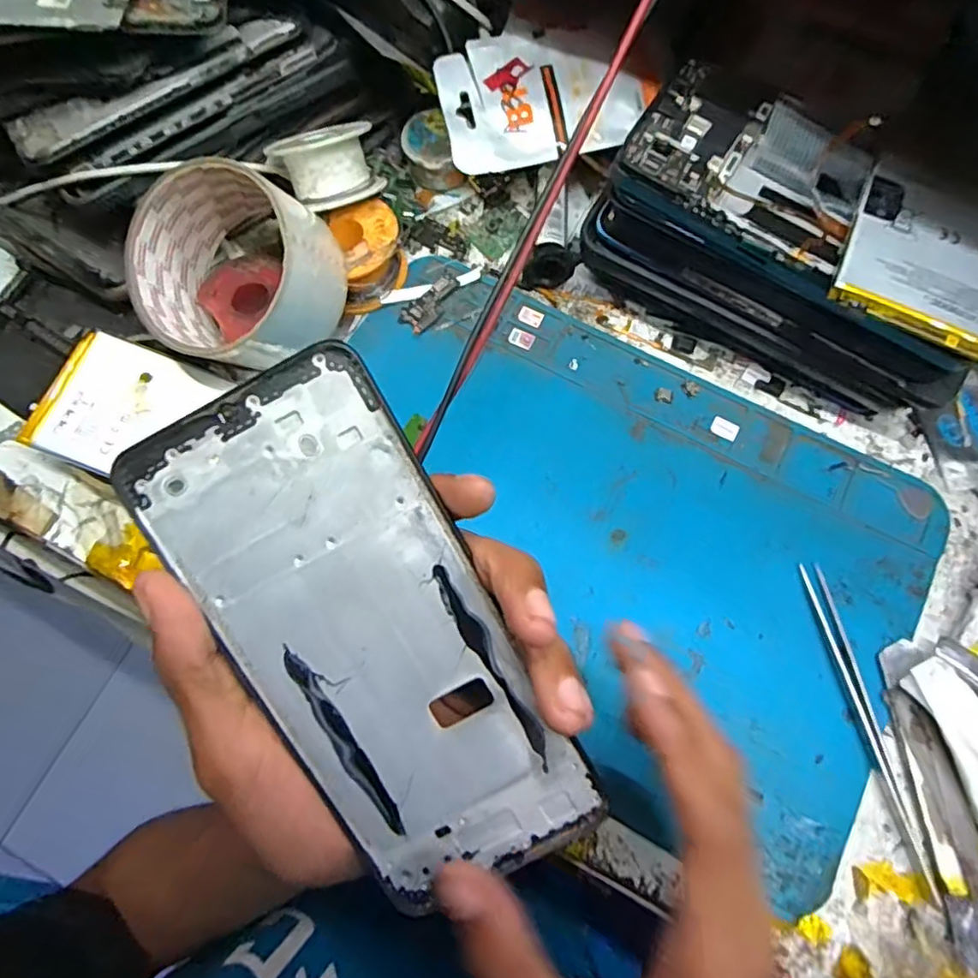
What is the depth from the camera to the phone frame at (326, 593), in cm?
17.0
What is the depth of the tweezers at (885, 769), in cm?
24.7
